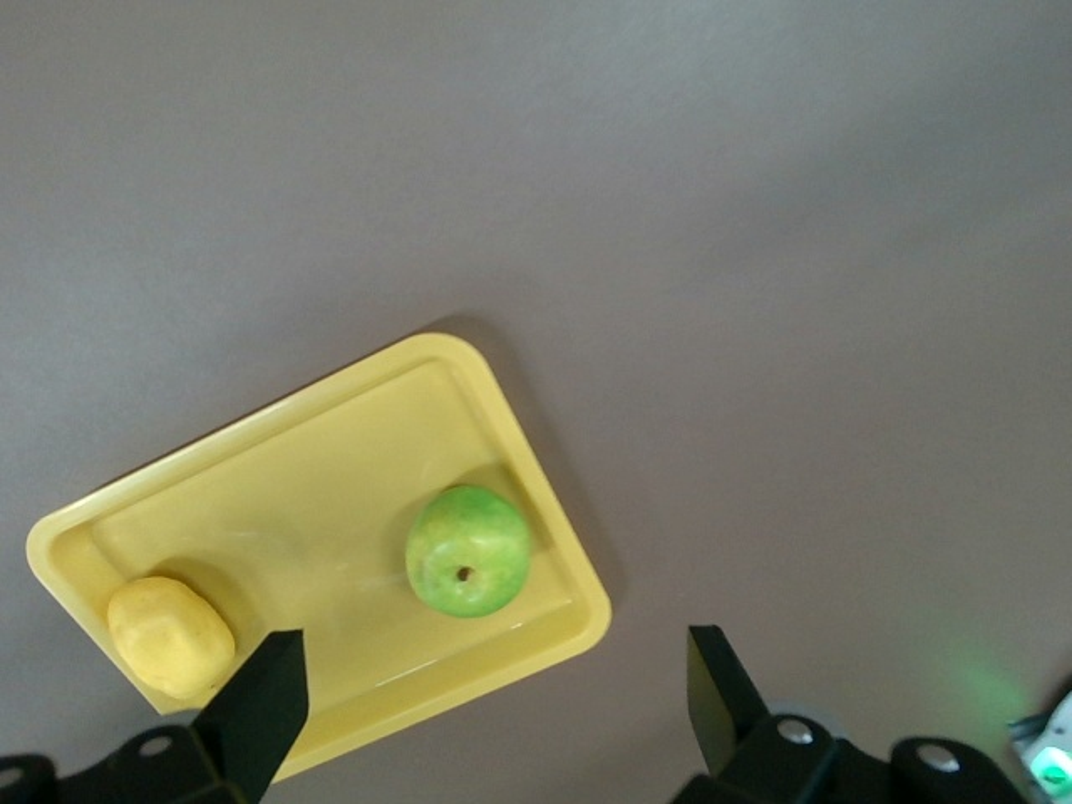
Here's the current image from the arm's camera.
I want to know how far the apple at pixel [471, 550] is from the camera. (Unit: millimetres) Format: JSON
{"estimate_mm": 394}
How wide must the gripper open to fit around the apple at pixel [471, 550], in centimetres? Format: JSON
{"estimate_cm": 8.2}
